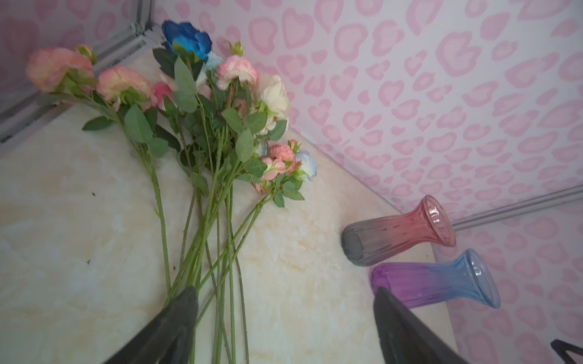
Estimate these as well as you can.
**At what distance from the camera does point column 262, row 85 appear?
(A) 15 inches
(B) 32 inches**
A

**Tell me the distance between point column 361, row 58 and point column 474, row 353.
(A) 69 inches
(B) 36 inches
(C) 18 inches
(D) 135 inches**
B

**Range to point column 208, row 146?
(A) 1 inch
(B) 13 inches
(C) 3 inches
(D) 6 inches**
B

